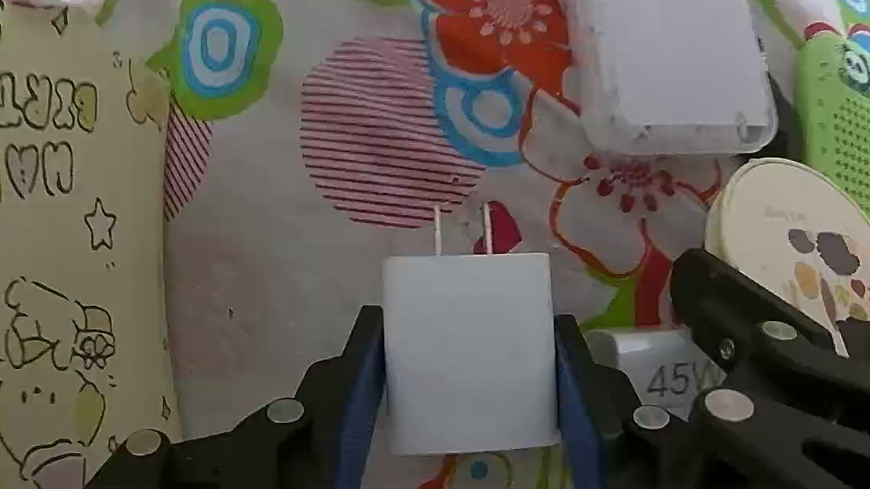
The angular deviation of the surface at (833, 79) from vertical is 89°.
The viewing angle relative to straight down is 5°.
